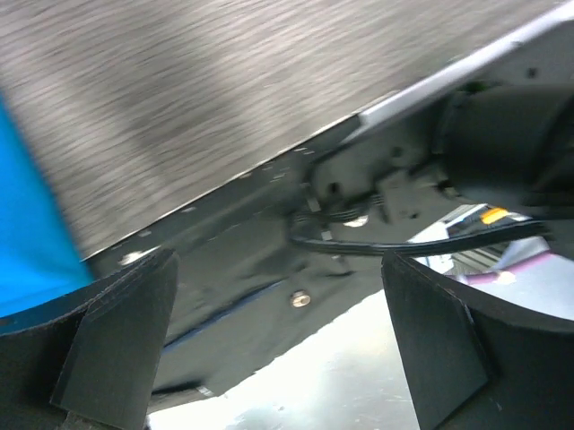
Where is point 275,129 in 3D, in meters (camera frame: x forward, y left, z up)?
(0.169, 0.006, 0.042)

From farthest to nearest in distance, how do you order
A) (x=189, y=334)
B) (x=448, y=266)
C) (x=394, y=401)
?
1. (x=394, y=401)
2. (x=448, y=266)
3. (x=189, y=334)

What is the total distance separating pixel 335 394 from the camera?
0.24 metres

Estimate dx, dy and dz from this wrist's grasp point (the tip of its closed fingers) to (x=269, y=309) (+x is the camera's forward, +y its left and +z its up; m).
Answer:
(0.046, 0.007, -0.033)

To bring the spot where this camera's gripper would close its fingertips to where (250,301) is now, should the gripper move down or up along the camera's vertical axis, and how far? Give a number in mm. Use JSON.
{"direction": "down", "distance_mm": 27}

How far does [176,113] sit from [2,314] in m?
0.11

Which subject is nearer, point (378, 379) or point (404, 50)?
point (404, 50)

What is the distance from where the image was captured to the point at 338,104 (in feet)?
0.58

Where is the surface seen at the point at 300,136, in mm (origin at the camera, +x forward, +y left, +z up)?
(174, -6, 40)

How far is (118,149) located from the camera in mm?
147

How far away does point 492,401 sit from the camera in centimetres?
7.3

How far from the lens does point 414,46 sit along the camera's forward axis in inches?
7.20

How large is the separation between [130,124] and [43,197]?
0.04 meters

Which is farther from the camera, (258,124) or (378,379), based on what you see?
(378,379)

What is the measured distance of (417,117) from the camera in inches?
7.31

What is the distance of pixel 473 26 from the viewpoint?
19.2 cm

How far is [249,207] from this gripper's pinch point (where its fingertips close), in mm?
38

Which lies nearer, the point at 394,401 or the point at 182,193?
the point at 182,193

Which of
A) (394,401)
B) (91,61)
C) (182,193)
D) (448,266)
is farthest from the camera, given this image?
(394,401)

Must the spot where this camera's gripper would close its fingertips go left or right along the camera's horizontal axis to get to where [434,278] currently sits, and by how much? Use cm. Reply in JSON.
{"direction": "right", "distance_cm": 4.9}

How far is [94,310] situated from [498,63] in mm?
228

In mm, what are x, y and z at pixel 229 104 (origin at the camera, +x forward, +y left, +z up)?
(158, 26, 51)

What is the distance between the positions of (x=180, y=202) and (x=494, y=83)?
0.597 ft

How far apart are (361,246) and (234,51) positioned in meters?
0.11

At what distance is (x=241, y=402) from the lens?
0.692 ft

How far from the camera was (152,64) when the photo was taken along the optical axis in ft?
0.47

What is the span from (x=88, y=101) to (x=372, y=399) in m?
0.26
